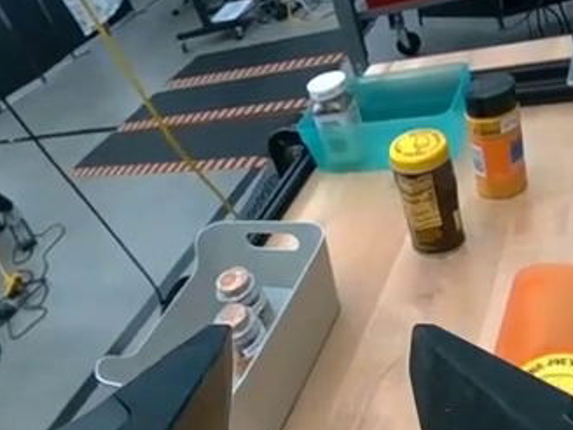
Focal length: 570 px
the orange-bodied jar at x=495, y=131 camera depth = 524 millimetres
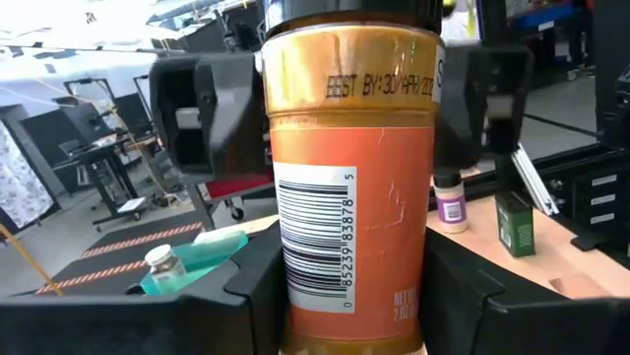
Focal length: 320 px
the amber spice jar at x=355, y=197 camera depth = 68 millimetres
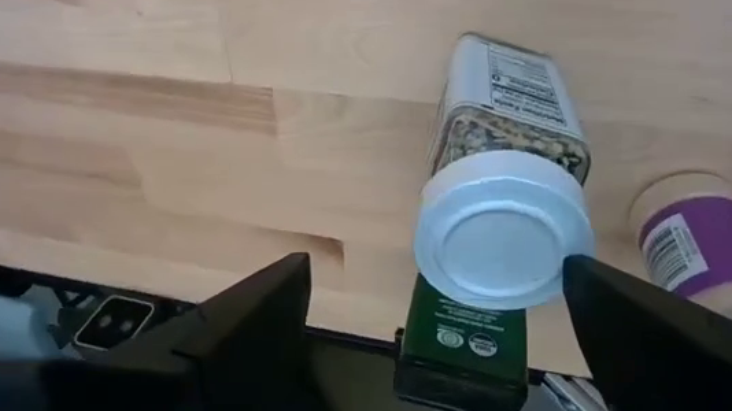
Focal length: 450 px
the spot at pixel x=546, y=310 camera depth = 266 millimetres
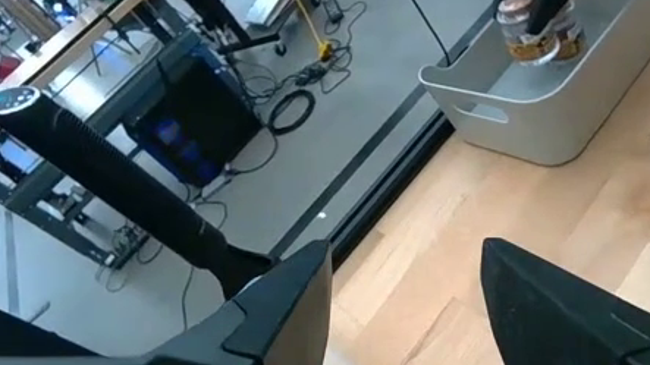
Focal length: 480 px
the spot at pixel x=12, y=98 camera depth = 1241 millimetres
